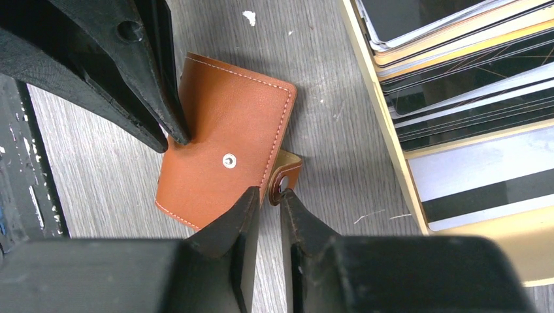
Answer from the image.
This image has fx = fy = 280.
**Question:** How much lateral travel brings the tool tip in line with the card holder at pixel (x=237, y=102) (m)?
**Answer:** left: 0.017 m

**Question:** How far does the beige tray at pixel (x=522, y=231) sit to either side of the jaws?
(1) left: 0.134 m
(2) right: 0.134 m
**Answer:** 2

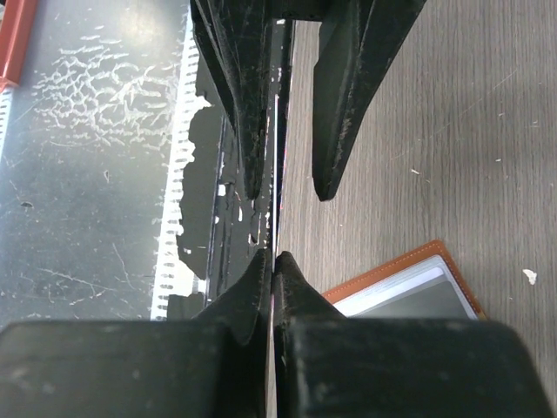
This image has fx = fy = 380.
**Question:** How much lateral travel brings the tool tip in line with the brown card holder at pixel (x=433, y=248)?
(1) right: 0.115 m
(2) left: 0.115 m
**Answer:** 1

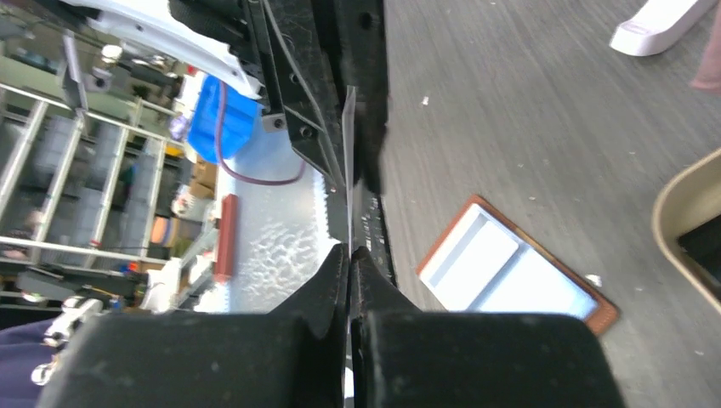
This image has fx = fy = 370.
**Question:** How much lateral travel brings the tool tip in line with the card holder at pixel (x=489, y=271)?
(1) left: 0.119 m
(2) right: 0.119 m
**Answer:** 2

